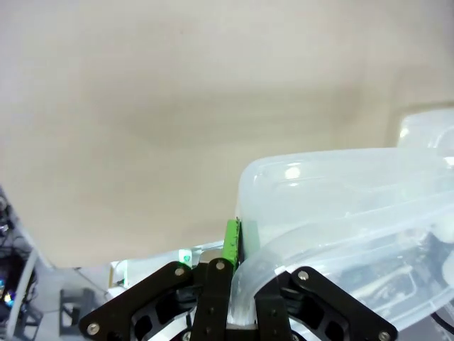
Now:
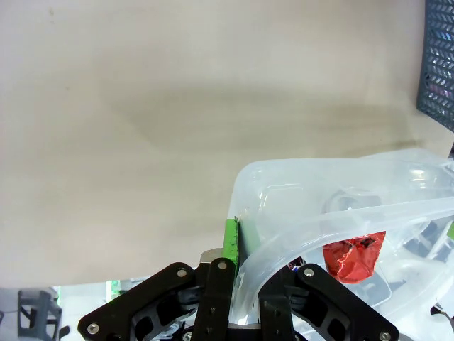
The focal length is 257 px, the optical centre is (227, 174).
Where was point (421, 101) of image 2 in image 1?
out of view
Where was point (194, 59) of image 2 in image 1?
[299, 9]
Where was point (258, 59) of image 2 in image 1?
[348, 14]
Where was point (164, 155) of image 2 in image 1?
[273, 98]
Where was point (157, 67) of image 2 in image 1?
[270, 14]
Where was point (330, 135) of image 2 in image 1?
[402, 86]
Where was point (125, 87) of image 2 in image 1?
[241, 29]
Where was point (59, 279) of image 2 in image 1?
[141, 248]
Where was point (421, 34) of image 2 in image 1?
out of view
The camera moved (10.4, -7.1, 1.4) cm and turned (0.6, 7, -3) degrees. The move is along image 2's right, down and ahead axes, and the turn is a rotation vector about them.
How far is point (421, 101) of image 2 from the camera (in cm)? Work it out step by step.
Match in image 1: out of view, so can't triangulate
Depth ≈ 38.5 cm
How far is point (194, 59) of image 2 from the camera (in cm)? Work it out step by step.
Match in image 1: (299, 9)
Lens distortion: too large to triangulate
Depth ≈ 26.5 cm
